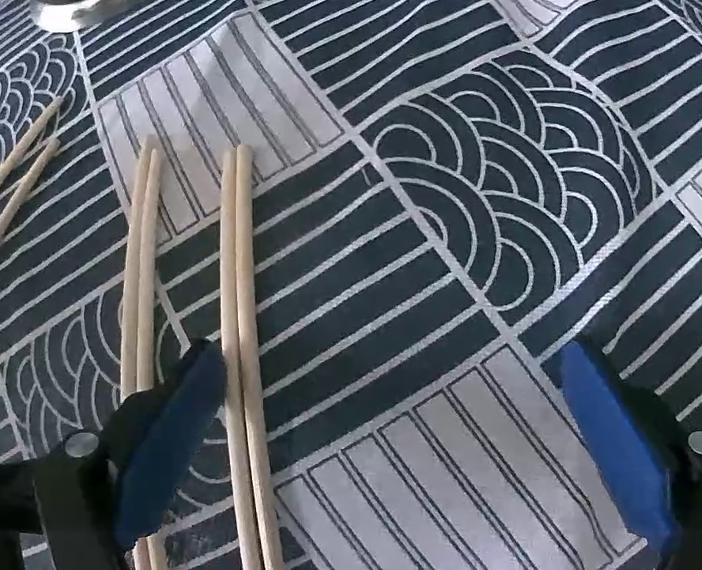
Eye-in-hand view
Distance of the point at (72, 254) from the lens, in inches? Estimated at 5.8 inches.
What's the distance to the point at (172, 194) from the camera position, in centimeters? Depth: 14.7 centimeters.
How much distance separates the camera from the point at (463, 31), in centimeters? Somewhere near 15.2 centimeters.
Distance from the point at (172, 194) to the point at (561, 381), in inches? ~5.0 inches
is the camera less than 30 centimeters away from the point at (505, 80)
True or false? True.
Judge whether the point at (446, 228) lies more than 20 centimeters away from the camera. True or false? False.
